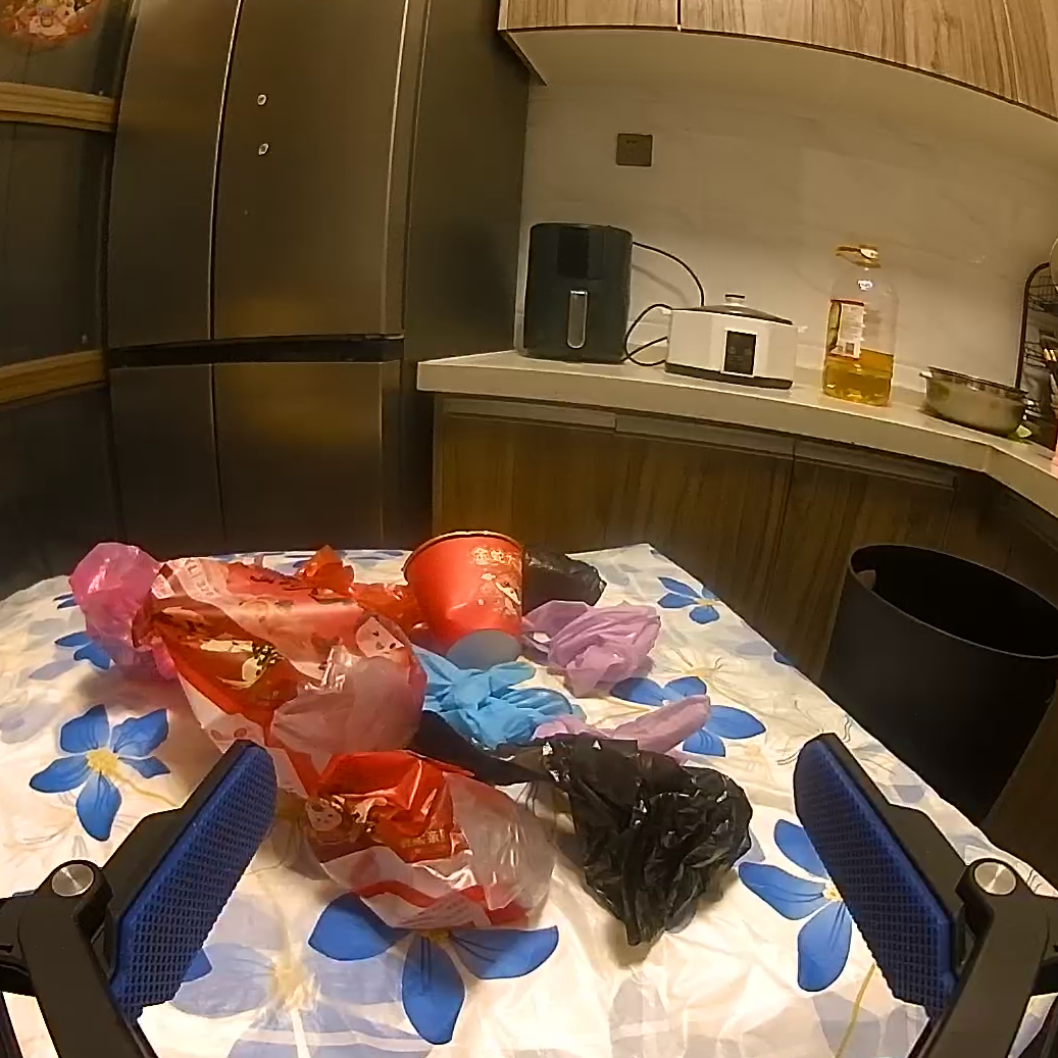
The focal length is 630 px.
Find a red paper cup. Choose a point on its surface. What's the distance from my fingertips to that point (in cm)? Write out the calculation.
Where the fingertips would meet: at (528, 737), depth ≈ 13.1 cm
Red paper cup: at (469, 595), depth ≈ 40.1 cm
Ahead = object depth − fingertip depth = 40.1 − 13.1 = 27.0 cm
Right of the fingertips ≈ -3.8 cm
Down from the fingertips ≈ -2.1 cm
Total distance = √(ahead² + right² + down²) = √(27.0² + (-3.8)² + (-2.1)²) = 27.3 cm
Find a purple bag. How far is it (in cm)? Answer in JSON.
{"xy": [597, 636], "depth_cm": 40.8}
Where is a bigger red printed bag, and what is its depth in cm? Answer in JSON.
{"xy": [270, 666], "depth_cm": 23.7}
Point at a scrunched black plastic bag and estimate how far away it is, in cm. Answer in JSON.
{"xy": [653, 829], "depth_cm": 23.4}
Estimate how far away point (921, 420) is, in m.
0.959
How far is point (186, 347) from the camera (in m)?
0.991
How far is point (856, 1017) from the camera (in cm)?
19.6
